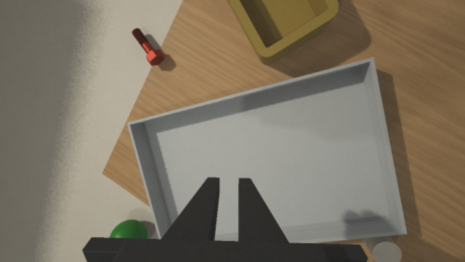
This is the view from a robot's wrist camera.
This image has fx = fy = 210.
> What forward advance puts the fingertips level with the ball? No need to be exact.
approx. 6 centimetres
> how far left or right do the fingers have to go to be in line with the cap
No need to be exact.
14 centimetres to the right
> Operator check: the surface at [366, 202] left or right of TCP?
right
